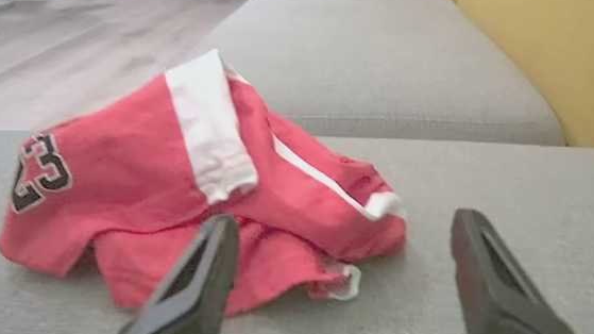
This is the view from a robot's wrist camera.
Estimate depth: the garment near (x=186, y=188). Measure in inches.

10 inches.

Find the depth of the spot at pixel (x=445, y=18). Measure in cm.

105 centimetres.

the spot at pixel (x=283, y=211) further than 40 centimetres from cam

No.

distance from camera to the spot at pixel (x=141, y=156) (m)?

0.27 metres.

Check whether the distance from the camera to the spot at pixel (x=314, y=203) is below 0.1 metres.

No.

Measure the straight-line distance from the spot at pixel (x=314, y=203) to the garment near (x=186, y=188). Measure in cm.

6 centimetres.

